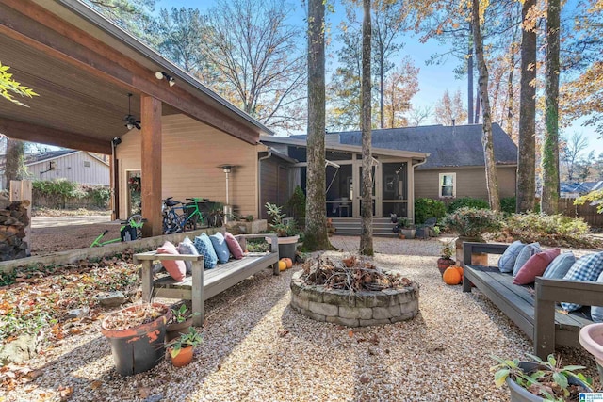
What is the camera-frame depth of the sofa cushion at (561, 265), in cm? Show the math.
Opposite edges: (570, 251), (551, 278)
Real span across the line of sight ≈ 27.4 cm
Span in the image = √((570 − 551)² + (278 − 251)²) = 33 px
Focal length ≈ 290 px
Distance = focal length × real span ÷ span in the image = 290 × 27.4 ÷ 33 = 240.8 cm
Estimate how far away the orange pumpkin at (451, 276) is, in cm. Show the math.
Opposite edges: (442, 275), (463, 275)
Real span across the line of sight ≈ 30.4 cm
Span in the image = 463 − 442 = 21 px
Distance = focal length × real span ÷ span in the image = 290 × 30.4 ÷ 21 = 419.8 cm
